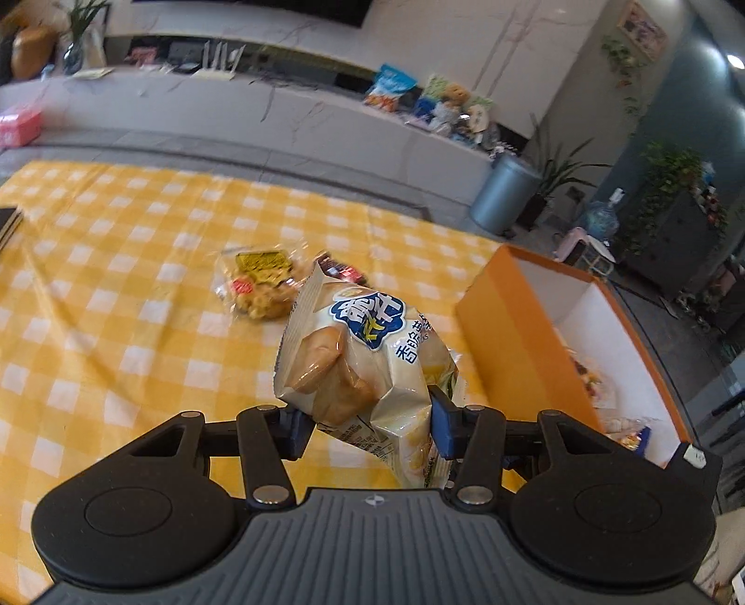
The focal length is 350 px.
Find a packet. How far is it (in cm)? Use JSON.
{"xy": [358, 358], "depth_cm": 12.2}
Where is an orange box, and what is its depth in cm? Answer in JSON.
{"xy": [526, 297], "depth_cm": 32.9}
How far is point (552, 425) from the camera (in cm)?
8.5
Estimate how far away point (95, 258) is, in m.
0.292
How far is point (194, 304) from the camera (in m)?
0.310
